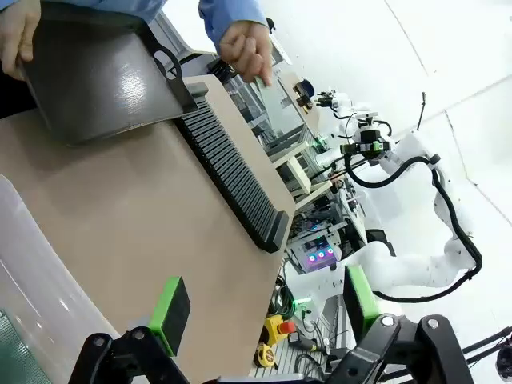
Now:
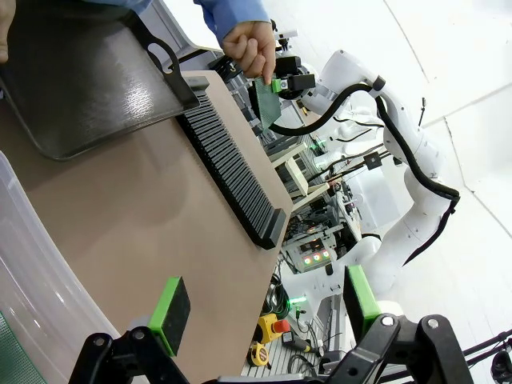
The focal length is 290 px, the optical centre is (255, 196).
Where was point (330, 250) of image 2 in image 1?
[334, 247]
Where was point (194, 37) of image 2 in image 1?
[191, 41]
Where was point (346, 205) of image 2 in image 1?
[349, 202]
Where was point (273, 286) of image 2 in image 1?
[278, 287]
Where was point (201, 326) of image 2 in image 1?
[207, 332]
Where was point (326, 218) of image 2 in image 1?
[329, 214]
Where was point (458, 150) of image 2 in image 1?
[459, 142]
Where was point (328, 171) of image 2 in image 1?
[330, 169]
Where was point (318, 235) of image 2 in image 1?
[322, 233]
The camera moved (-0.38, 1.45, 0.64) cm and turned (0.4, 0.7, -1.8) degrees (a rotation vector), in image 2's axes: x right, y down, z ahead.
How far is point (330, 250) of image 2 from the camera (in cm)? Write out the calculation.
Same point in image 1: (334, 247)
Lens distortion: small
Without the rotation = (334, 247) rotated by (-0.4, -0.7, 1.8) degrees = (329, 251)
Disparity in x = 329 − 330 = -1 px, too small to triangulate
Estimated depth ≈ 284.2 cm
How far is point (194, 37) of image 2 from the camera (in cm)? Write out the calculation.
Same point in image 1: (191, 41)
Lens distortion: too large to triangulate
Estimated depth ≈ 97.7 cm
